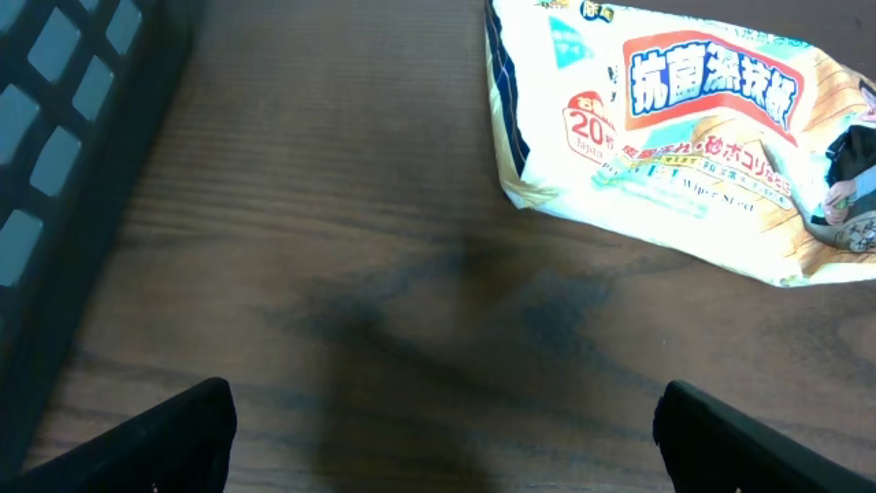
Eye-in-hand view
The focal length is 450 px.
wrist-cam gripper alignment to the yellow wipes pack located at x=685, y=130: 99 millimetres to the right / 36 millimetres up.
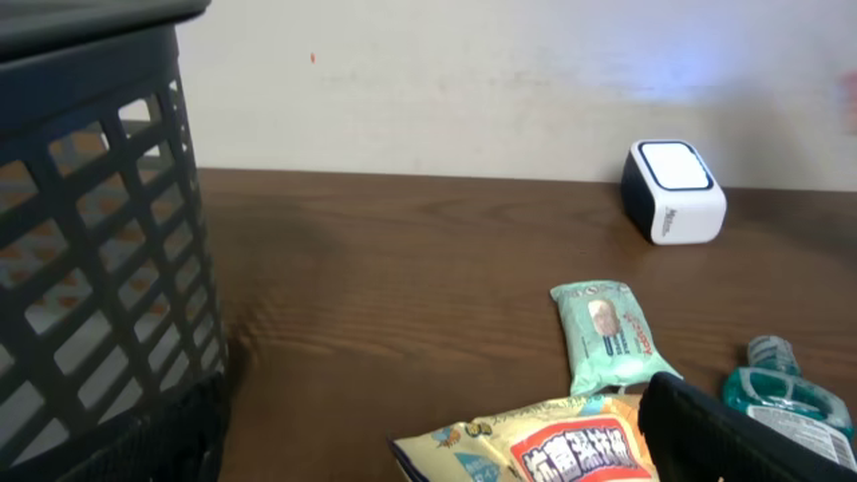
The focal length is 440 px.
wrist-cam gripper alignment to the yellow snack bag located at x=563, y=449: 82 millimetres to the right / 161 millimetres down.
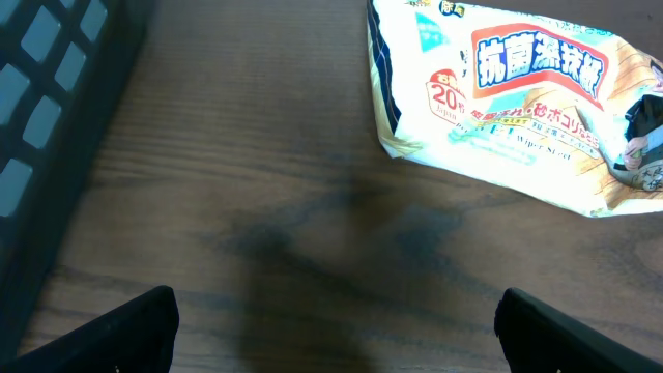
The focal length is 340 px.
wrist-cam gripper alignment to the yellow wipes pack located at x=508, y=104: 93 millimetres to the right / 34 millimetres up.
